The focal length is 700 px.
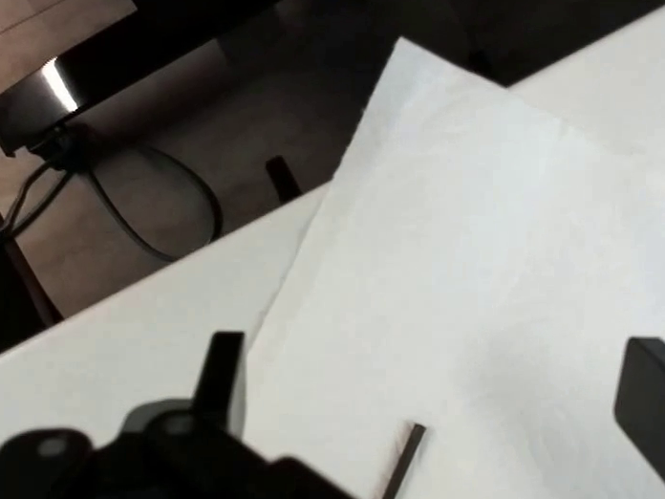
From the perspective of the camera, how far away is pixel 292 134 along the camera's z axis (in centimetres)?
112.1

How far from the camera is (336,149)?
1.13m

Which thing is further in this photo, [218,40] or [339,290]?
[218,40]

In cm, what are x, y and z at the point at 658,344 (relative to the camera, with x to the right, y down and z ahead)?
(7.0, 2.1, 15.3)

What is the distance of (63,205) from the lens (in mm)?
1094

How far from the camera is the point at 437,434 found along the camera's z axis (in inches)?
9.02

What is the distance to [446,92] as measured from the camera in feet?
0.73

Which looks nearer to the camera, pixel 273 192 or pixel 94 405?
pixel 94 405

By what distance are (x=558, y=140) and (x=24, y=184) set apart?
1.00m

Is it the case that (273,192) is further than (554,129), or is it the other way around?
(273,192)

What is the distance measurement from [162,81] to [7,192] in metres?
0.30

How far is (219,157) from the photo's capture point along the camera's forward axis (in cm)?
111.3

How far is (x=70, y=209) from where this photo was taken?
1.09 m

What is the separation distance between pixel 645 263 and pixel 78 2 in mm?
1030

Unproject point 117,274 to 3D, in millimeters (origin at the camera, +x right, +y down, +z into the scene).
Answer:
(-343, 41, 1104)

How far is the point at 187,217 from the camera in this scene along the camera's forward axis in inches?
43.73

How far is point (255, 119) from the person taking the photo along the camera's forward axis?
43.90 inches

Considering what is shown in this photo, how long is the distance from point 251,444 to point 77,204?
956mm

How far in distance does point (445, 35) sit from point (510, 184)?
965 millimetres

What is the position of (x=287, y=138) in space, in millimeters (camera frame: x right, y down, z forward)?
(-73, -176, 1121)

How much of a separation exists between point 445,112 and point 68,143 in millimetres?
879
